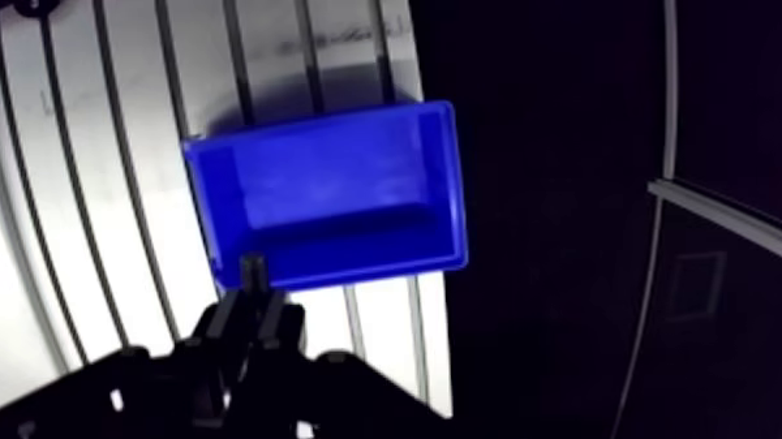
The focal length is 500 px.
I need the width of the blue bin. Report lengths in metres. Tell me briefly.
About 0.101 m, judging by the image.

